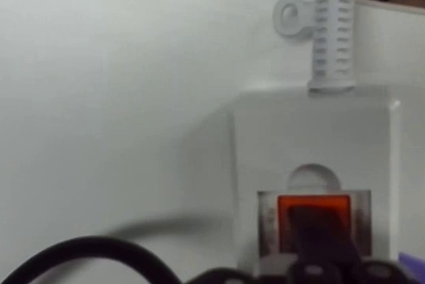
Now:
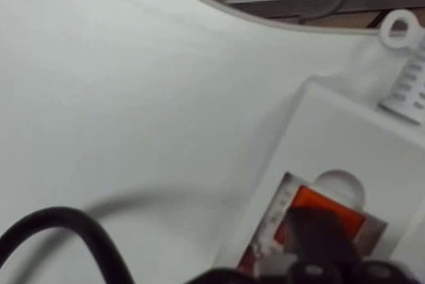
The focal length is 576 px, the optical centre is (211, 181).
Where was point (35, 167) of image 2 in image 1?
[56, 126]
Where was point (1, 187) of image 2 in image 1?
[15, 144]
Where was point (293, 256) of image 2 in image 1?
on the gripper
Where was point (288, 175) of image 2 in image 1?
moved
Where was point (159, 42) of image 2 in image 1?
[210, 4]
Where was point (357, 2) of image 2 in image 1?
out of view
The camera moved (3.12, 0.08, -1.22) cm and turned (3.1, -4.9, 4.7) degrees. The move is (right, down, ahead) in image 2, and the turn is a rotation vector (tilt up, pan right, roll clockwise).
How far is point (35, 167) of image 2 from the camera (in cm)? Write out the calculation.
In image 1: (56, 126)
Lens distortion: small
With the camera's turn undone = (56, 126) rotated by (-3.1, 4.9, -4.7) degrees = (106, 169)
Shift in x = 106 − 35 = 71 px
Pixels from centre = 106 − 211 = -105 px
Depth = (focal length × move right − pixels from centre × move ahead) / shift = (576 × 3.12 − (-105) × (-1.22)) / 71 = (1797.12 − 128.1) / 71 = 1669.02 / 71 = 23.5 cm
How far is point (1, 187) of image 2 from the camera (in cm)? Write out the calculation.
In image 1: (15, 144)
Lens distortion: small
With the camera's turn undone = (15, 144) rotated by (-3.1, 4.9, -4.7) degrees = (68, 189)
Shift in x = 68 − 1 = 67 px
Pixels from centre = 68 − 211 = -143 px
Depth = (focal length × move right − pixels from centre × move ahead) / shift = (576 × 3.12 − (-143) × (-1.22)) / 67 = (1797.12 − 174.46) / 67 = 1622.66 / 67 = 24.2 cm
